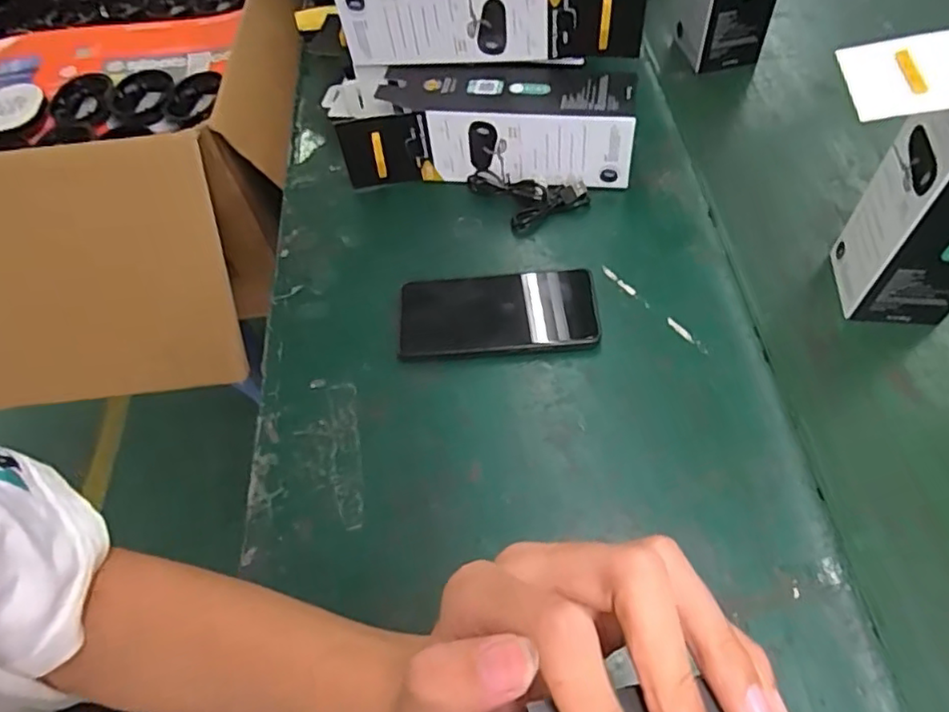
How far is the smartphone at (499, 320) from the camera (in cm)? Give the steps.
Edges: (399, 324), (596, 307)
True size across the view ≈ 16.2 cm
Size in pixels = sqrt((596 - 399)^2 + (324 - 307)^2) = 198 px
Focal length ≈ 610 px
Depth = focal length * true size / size in pixels = 610 * 16.2 / 198 = 49.9 cm
